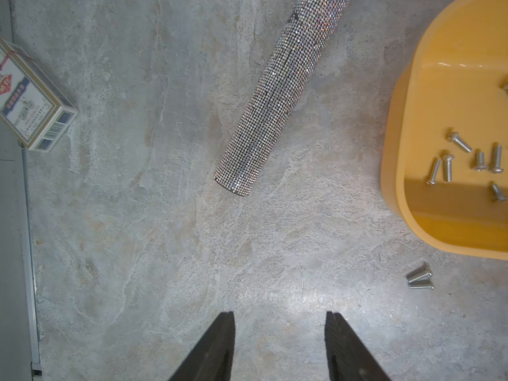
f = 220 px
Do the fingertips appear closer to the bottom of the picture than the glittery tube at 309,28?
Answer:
Yes.
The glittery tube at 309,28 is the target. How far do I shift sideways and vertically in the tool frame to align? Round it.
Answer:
It's 2cm to the right and 12cm up.
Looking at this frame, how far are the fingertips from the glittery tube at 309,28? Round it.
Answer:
Something like 19cm.
